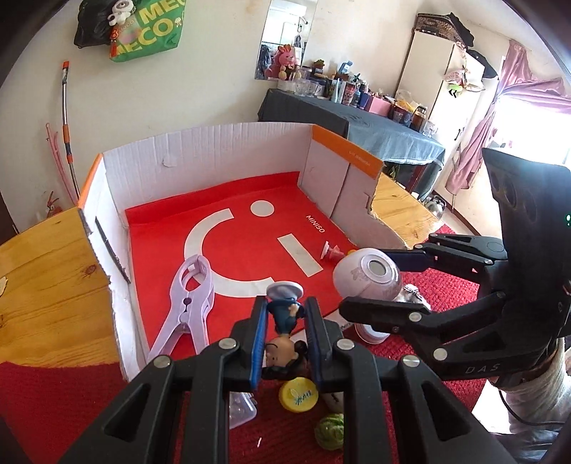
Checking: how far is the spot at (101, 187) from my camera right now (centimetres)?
~14.6 centimetres

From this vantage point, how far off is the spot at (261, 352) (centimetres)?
~8.1 centimetres

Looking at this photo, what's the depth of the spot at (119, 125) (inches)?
~29.1 inches

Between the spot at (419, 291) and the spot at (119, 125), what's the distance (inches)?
~52.0 inches

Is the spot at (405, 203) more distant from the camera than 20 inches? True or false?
false

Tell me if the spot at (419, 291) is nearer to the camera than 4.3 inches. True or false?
false

